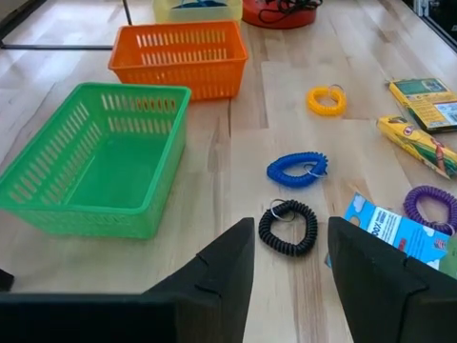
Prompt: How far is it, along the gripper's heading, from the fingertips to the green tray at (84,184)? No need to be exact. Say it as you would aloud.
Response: Seven inches.

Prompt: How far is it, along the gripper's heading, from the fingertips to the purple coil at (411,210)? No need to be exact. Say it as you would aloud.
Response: Six inches.

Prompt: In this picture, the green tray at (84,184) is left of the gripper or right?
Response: Left.

